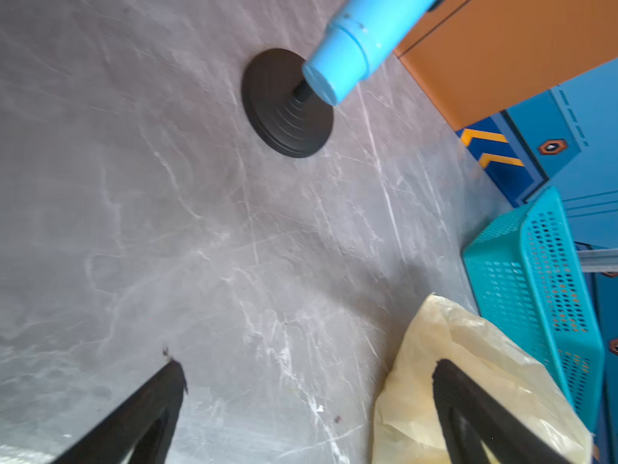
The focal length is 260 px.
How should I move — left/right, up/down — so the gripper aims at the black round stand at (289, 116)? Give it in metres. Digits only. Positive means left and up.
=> 0.024, 0.062
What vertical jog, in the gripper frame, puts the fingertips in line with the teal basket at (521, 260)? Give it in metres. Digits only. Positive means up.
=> -0.124
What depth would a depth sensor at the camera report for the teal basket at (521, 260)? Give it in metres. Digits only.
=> 0.382
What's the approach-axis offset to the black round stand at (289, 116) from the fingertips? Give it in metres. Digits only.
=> 0.238
